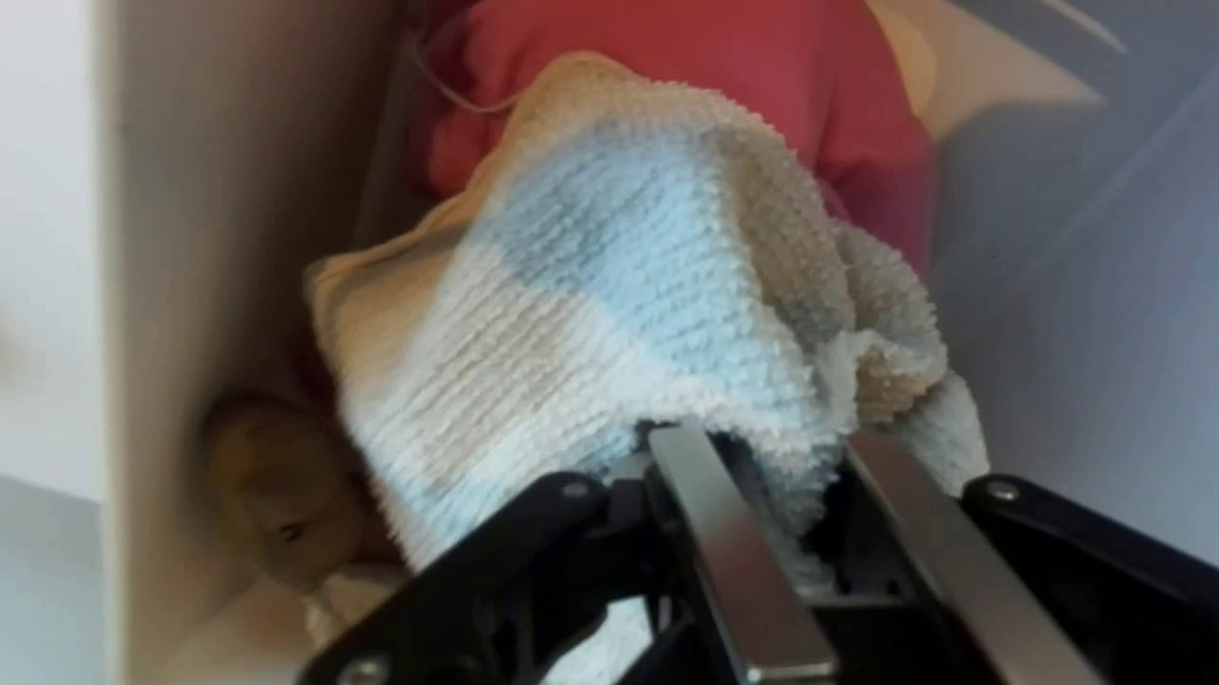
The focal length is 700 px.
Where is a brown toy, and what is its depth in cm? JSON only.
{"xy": [286, 467], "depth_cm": 22.8}
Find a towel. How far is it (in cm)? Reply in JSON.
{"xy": [636, 283], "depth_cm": 13.8}
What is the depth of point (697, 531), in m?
0.10
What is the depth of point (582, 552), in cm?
11.2
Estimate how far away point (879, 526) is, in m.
0.11
